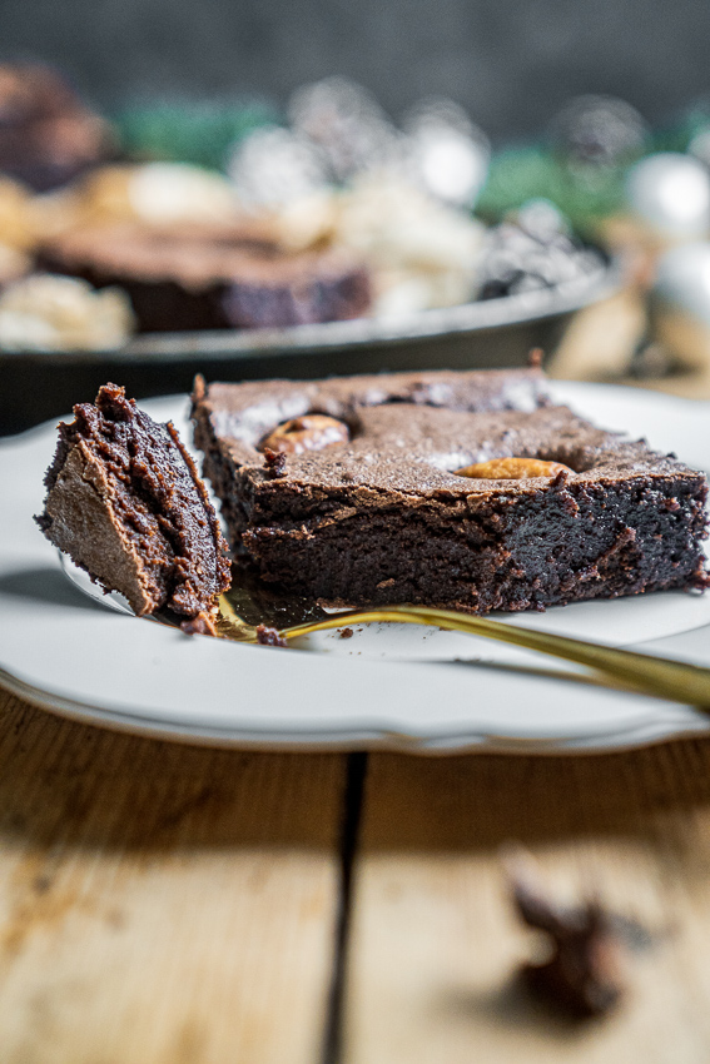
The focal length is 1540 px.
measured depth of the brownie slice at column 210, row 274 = 34 centimeters.
